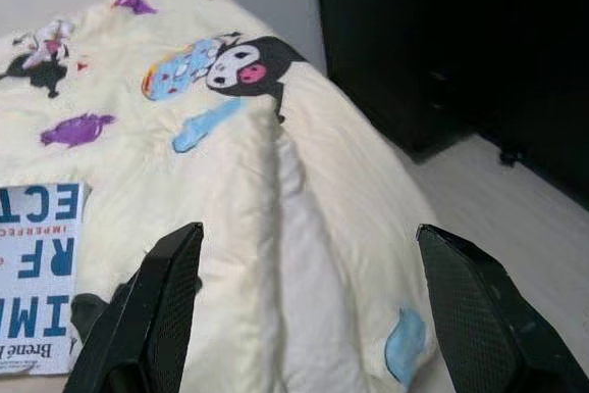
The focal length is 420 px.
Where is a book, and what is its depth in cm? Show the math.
Location: (13, 262)
Endpoints: (16, 187), (16, 373)
Span in pixels = 373 − 187 = 186 px
Real span ≈ 18.9 cm
Depth = focal length × real span ÷ span in pixels = 420 × 18.9 ÷ 186 = 42.7 cm
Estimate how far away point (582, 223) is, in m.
0.93
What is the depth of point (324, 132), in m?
0.52
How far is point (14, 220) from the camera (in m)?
0.45
